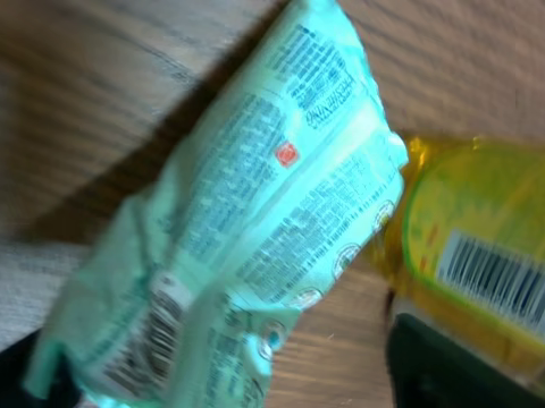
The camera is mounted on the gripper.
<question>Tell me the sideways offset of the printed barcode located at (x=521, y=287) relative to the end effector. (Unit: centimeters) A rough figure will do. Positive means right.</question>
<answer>7</answer>
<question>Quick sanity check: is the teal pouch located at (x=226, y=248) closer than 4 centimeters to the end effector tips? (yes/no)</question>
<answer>Yes.</answer>
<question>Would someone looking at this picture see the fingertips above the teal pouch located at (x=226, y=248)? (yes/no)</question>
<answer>No.</answer>
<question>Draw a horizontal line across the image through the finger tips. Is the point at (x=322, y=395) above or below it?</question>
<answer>Below.</answer>
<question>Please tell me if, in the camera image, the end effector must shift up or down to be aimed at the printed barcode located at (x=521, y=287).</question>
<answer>up</answer>
